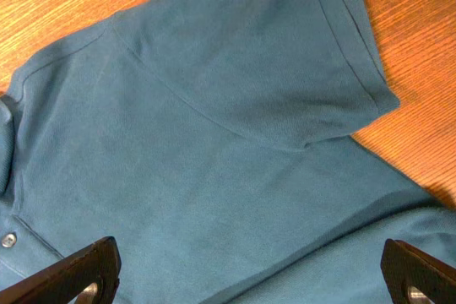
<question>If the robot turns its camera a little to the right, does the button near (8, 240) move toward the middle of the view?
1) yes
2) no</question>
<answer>2) no</answer>
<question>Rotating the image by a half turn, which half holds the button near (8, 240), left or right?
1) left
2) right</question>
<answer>2) right</answer>
